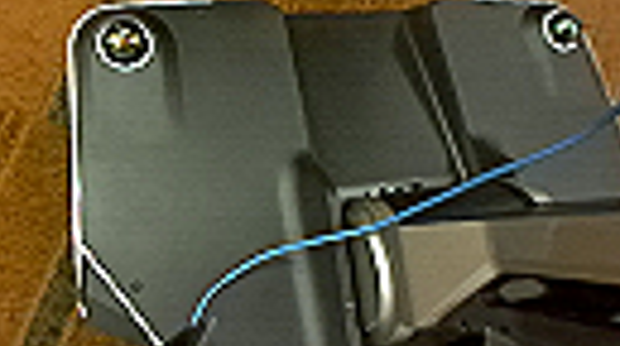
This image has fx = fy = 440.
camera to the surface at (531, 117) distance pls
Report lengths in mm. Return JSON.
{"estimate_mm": 544}
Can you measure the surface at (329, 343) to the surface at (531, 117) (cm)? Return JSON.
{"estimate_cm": 36.7}
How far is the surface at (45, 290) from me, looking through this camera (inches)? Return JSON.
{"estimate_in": 24.4}
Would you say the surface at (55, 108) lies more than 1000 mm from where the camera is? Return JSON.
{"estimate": false}
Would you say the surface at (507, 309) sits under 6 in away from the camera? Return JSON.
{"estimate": false}
